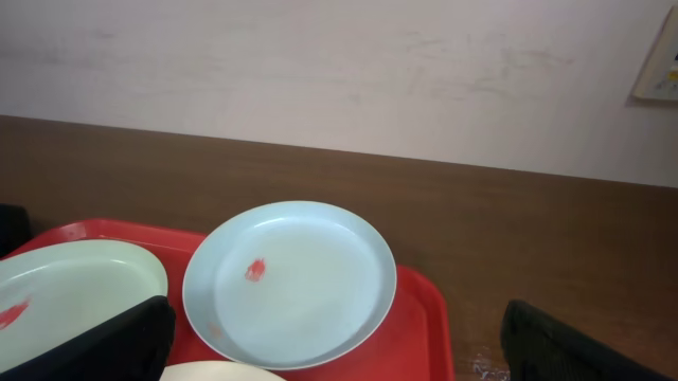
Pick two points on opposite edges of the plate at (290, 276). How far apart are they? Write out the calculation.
Physical span ≈ 18.5 cm
Edge pixels: (183, 285), (395, 285)
Span in the image = 395 - 183 = 212 px
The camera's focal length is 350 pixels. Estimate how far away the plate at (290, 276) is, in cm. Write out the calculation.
Distance from the camera = focal length · physical span / span in the image = 350 · 18.5 / 212 = 30.5 cm
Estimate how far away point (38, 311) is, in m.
0.29
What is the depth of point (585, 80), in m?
0.52
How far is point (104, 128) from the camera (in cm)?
67.6
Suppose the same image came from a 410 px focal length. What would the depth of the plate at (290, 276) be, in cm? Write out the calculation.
Distance from the camera = focal length · physical span / span in the image = 410 · 18.5 / 212 = 35.8 cm
